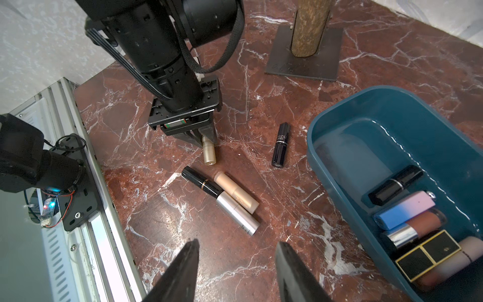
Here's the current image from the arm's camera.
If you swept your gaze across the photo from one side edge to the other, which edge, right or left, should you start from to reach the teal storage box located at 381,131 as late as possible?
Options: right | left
left
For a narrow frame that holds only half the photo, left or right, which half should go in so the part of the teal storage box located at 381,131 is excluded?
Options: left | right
left
